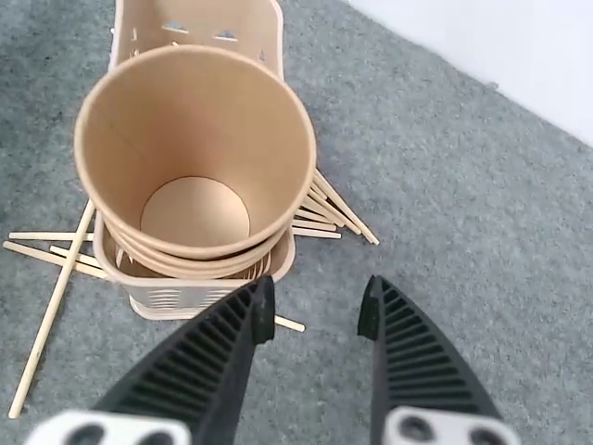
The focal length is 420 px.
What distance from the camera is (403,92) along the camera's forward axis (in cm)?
43.7

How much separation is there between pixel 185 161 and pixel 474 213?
1.007ft

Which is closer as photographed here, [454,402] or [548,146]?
[454,402]

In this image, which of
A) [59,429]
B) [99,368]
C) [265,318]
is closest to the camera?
[59,429]

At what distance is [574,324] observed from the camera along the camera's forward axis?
40.3 centimetres

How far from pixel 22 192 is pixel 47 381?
0.438 feet

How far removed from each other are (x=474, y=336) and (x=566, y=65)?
0.29 meters

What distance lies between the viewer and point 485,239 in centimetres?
40.8

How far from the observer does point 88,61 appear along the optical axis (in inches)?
13.81

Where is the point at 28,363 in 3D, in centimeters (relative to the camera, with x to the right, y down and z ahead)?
(-17.0, 9.2, 27.2)

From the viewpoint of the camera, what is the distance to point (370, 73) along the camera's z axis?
0.43 meters

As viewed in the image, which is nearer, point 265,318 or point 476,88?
point 265,318

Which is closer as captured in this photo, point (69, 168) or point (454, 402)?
point (454, 402)

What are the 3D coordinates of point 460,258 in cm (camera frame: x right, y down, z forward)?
(15.5, 3.5, 39.3)

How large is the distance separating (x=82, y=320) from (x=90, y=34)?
0.24 metres

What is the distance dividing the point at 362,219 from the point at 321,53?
6.91 inches

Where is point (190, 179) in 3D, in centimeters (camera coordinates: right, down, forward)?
(-5.6, -2.2, 22.9)

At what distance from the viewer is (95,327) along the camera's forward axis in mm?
291

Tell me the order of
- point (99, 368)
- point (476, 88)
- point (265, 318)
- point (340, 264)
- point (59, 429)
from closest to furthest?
point (59, 429), point (265, 318), point (99, 368), point (340, 264), point (476, 88)

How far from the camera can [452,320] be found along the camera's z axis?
1.212ft

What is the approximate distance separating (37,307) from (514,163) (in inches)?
17.88

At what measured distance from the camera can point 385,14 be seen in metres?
0.46

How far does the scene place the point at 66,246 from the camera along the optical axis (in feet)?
0.99
